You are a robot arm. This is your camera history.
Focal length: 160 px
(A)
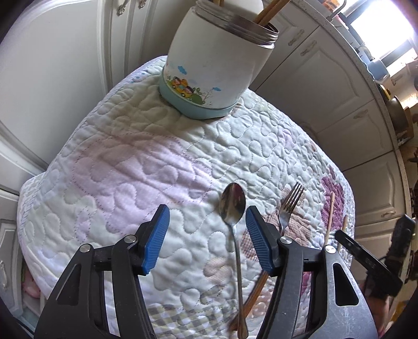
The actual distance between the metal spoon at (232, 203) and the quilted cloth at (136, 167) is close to 0.099 metres.
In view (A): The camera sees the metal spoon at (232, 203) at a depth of 0.155 metres.
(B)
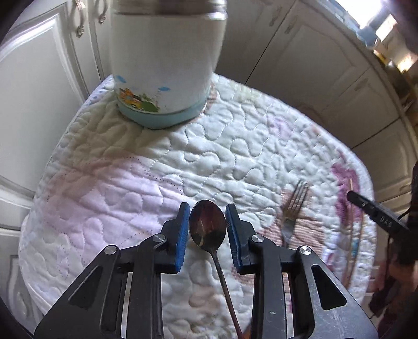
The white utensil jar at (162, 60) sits 0.085 metres from the camera.
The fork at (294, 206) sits 0.158 metres from the camera.
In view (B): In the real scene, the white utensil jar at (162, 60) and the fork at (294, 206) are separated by 0.185 metres, point to point.
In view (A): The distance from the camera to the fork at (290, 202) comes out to 0.198 metres.
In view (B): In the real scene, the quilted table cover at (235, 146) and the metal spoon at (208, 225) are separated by 0.088 metres, point to point.
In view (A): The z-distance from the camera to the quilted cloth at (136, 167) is 0.140 metres.
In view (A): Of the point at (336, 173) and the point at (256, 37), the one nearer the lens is the point at (256, 37).
